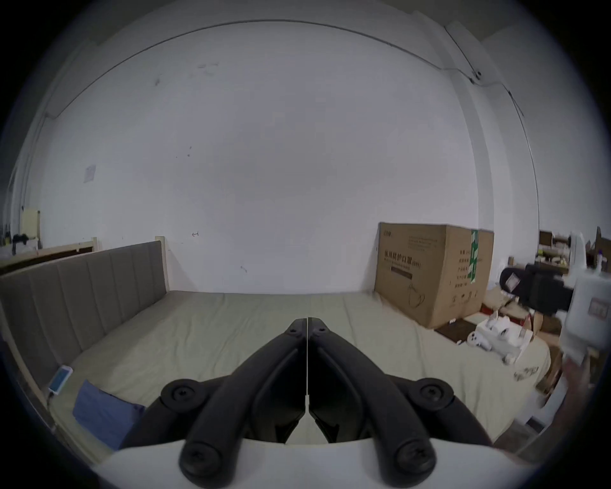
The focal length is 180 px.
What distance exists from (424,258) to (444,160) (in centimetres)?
123.0

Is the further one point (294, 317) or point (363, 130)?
point (363, 130)

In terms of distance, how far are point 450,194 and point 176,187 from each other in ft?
7.476

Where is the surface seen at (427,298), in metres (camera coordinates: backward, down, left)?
(-0.727, 0.257, -0.592)

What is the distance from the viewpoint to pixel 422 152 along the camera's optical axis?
1.217 m

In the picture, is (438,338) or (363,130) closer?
(438,338)

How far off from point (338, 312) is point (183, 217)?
1.138m

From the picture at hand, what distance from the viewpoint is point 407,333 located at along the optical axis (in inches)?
26.54

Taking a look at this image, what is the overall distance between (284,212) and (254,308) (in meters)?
0.609

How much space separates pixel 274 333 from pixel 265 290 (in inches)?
19.03

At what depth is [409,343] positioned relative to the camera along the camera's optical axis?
599mm

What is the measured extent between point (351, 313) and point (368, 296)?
0.959ft

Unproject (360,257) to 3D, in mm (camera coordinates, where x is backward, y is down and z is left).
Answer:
(-1240, 88, -387)

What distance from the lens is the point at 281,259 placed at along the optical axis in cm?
115.6

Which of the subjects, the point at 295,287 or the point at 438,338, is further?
the point at 295,287

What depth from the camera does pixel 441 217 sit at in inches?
51.93

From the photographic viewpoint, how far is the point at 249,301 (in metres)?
1.024

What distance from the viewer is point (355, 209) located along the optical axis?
119.2 cm

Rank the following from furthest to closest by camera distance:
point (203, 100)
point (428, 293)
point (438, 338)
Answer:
point (203, 100) → point (428, 293) → point (438, 338)

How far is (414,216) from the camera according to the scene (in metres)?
1.269

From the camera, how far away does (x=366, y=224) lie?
1218 mm

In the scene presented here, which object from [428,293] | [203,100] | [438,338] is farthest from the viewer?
[203,100]

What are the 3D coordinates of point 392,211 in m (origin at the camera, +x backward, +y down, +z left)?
(-1.235, -0.252, -0.644)
